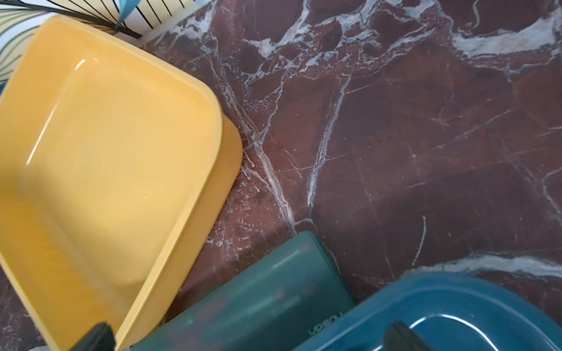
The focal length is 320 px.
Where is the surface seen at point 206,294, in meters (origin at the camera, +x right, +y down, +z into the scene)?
(-0.072, 0.103, 0.296)

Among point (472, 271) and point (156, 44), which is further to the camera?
point (156, 44)

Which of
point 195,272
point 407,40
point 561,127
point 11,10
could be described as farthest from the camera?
point 11,10

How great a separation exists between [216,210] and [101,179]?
0.608ft

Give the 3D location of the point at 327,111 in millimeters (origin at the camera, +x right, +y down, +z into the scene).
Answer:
(40, -54, 288)

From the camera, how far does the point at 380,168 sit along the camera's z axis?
0.264 metres

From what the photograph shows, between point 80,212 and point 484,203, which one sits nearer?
point 484,203

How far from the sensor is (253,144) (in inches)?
12.15

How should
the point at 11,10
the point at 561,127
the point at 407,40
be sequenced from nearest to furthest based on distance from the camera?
the point at 561,127 < the point at 407,40 < the point at 11,10

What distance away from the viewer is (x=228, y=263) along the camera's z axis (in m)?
0.295

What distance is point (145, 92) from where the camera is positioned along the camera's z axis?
0.369 meters

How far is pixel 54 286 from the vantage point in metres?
0.306

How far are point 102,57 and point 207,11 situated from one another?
0.529 ft

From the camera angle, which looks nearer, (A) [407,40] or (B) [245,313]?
(B) [245,313]

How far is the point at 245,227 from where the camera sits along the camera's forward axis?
11.62 inches

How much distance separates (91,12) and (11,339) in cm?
40.8

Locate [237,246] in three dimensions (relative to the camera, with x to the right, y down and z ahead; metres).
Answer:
(-0.042, 0.060, 0.295)

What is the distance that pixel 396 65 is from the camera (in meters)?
0.274

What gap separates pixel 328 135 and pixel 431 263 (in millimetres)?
119

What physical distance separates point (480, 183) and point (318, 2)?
0.208 m

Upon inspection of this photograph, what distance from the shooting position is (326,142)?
0.930ft

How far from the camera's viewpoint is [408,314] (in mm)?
224

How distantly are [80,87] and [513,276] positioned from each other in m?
0.509
